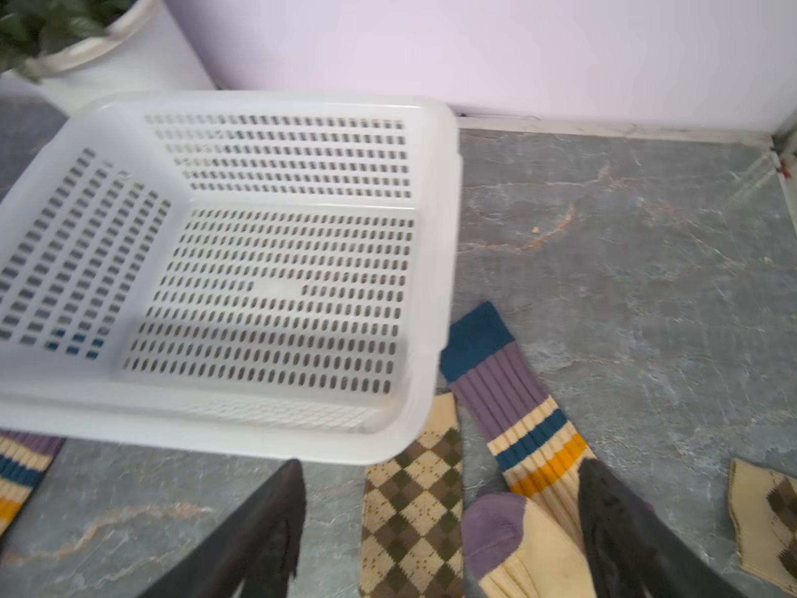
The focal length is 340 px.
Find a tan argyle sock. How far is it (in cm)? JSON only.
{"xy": [412, 557], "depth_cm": 23.9}
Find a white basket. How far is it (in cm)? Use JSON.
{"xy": [205, 270], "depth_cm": 35.3}
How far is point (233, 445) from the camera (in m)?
0.19
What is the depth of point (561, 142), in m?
0.40
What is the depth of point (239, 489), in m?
0.28
